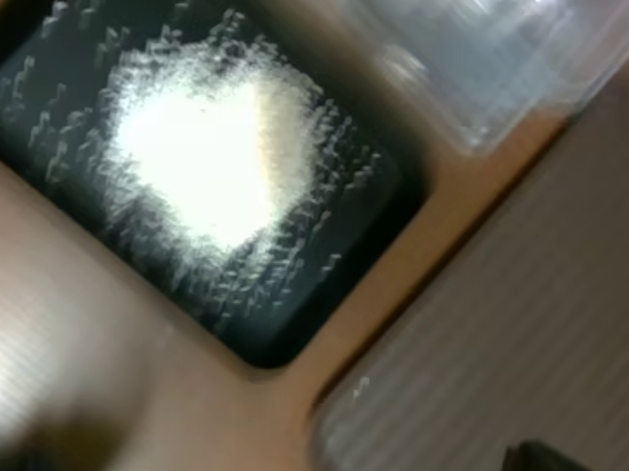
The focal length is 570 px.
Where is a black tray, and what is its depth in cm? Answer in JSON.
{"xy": [23, 75], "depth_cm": 35.6}
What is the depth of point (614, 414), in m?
0.464
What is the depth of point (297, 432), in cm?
41.2
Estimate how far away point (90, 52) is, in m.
0.363
